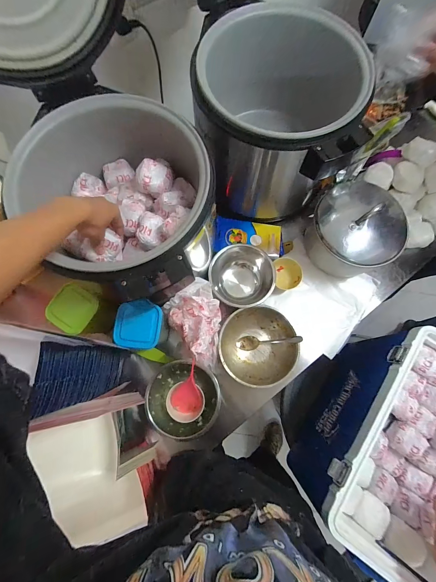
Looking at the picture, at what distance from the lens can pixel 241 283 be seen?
28.19 inches

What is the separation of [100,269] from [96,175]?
12.70 inches

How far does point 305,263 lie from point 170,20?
0.789m

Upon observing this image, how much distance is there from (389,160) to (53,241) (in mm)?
841

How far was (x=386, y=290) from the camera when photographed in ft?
2.426

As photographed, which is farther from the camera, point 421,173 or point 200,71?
point 421,173

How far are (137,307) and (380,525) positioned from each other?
0.719 meters

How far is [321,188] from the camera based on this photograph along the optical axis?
2.351ft

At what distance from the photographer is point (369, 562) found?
478 mm

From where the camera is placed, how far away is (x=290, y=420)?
0.863m

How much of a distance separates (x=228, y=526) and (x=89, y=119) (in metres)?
0.691

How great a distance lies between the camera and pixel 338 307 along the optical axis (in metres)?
0.718

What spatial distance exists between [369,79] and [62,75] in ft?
1.884

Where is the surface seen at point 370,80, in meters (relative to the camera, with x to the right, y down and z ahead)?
(0.295, -0.407, 0.496)

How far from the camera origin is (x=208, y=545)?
0.760ft

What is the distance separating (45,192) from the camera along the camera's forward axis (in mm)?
528

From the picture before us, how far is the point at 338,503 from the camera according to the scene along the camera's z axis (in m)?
0.511

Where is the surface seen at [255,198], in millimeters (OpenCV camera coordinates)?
(105, -256, 710)

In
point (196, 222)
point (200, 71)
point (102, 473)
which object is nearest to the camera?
point (196, 222)

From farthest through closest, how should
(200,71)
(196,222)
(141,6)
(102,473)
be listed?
(141,6), (102,473), (200,71), (196,222)

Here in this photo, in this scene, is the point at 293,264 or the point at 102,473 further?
the point at 293,264

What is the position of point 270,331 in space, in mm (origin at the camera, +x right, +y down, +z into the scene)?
(141, 109, 688)

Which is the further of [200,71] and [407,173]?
[407,173]
